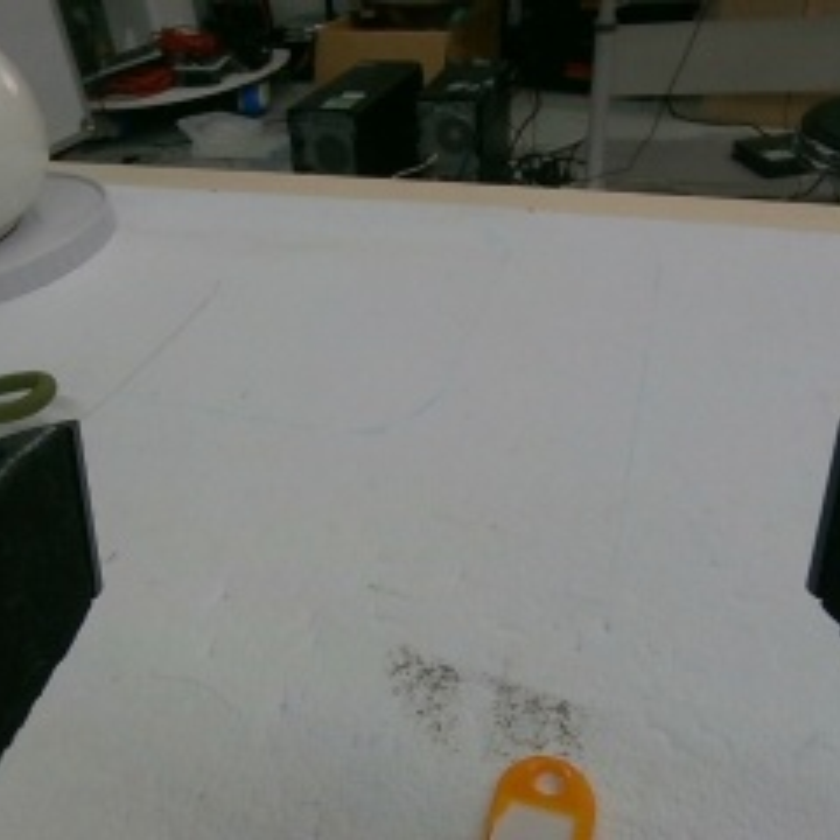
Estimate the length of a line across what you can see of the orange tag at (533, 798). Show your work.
True size ≈ 2.3 cm
Edge pixels: (491, 798), (596, 798)
Size in pixels = 596 − 491 = 105 px
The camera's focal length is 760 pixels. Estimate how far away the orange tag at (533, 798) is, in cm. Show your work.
Distance = focal length × true size / size in pixels = 760 × 2.3 / 105 = 16.6 cm
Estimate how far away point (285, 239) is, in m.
0.41
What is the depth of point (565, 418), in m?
0.27
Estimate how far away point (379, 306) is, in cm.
34.5
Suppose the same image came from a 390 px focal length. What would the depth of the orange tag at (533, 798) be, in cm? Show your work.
Distance = focal length × true size / size in pixels = 390 × 2.3 / 105 = 8.5 cm
